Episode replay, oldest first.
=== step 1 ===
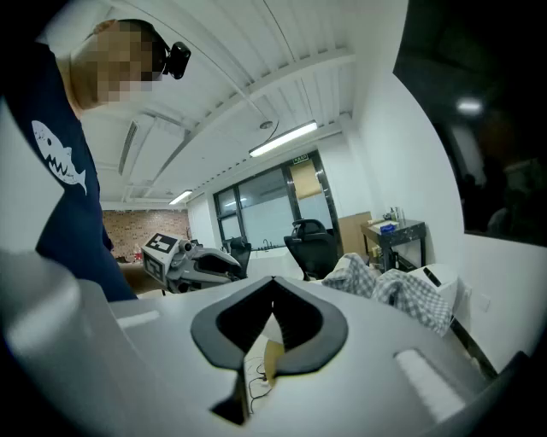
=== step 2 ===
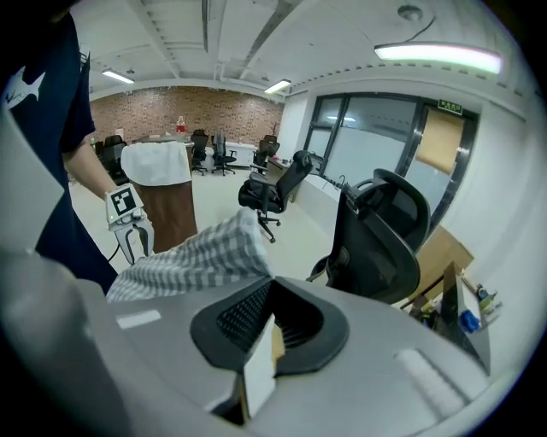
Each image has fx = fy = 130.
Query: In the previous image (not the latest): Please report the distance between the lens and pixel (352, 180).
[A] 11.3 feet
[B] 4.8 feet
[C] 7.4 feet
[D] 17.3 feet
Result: C
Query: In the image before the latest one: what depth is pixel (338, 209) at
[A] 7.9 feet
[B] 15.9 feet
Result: A
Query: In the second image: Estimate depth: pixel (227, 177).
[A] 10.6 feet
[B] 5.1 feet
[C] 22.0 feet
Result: A
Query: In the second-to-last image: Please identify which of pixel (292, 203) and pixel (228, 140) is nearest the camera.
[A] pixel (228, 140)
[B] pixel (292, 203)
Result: A
